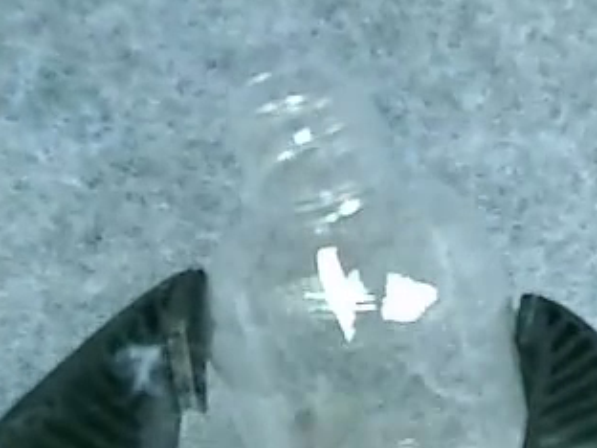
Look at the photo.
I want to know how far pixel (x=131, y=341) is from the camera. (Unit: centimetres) About 10.9 cm.
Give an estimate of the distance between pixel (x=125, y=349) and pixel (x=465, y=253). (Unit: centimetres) About 6.0 cm.
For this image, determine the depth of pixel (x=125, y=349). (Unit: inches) About 4.2 in.
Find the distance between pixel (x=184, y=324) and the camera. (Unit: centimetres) About 11.2 cm.
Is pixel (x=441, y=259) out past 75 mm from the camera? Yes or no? Yes.
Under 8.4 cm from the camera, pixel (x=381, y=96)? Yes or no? No.
